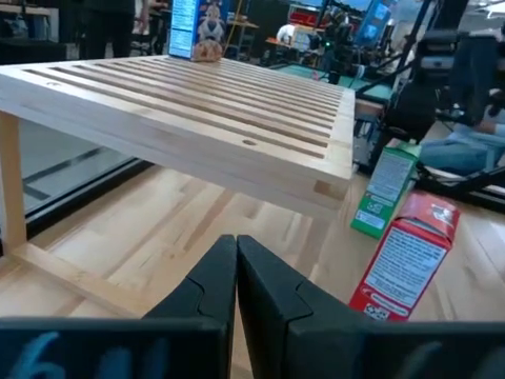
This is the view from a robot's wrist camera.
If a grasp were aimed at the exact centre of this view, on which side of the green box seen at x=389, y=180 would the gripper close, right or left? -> Left.
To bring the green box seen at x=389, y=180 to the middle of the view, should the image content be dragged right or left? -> Left.
